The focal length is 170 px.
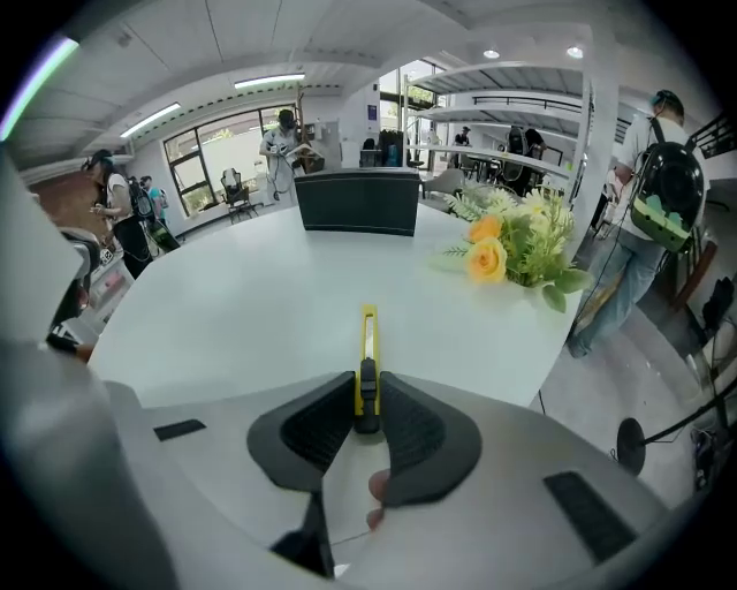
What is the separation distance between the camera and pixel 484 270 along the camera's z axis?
0.144 m

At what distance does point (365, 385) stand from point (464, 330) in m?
0.093

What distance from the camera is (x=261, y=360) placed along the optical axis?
124mm

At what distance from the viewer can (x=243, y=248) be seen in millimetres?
282

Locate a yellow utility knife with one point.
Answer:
(369, 347)

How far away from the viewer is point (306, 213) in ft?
0.917

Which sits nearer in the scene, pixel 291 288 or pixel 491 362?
pixel 491 362

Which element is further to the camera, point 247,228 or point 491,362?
point 247,228

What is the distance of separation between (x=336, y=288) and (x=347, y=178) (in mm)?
169

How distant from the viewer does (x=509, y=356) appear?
0.367 ft

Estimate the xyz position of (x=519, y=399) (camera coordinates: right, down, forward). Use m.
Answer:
(0.103, 0.074, 0.087)

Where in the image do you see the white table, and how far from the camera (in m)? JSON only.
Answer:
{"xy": [242, 300], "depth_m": 0.178}

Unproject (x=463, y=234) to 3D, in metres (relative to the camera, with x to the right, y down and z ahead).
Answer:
(0.154, -0.095, 0.262)

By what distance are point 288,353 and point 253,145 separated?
589.0 centimetres

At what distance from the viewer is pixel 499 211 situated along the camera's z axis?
18.5 cm

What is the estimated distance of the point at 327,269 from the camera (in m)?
0.210

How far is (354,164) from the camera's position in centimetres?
417.7

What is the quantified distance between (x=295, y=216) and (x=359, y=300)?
337 millimetres

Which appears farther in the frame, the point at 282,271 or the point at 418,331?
the point at 282,271
